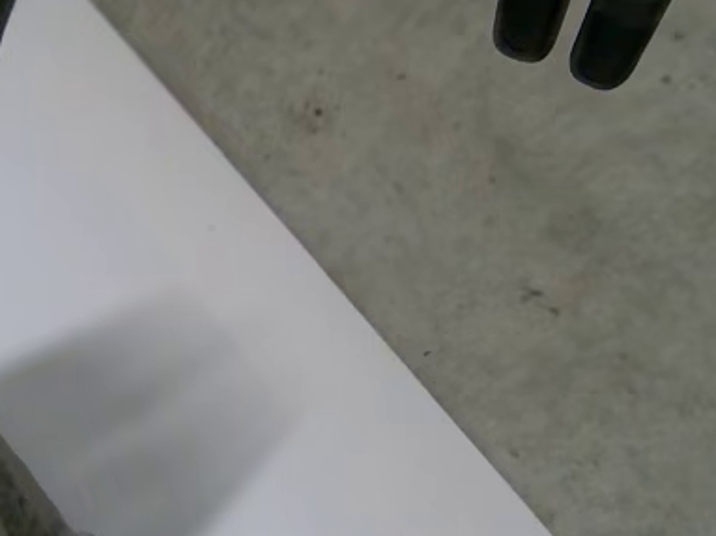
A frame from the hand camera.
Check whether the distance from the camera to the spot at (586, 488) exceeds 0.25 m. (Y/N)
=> Y
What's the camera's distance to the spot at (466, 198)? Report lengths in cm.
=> approx. 52.6 cm
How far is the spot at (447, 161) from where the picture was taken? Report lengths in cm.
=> approx. 52.3 cm
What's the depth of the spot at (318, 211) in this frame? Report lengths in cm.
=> approx. 55.7 cm
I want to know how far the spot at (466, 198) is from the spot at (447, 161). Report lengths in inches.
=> approx. 1.2 in
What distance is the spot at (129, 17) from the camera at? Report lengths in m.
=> approx. 0.566 m
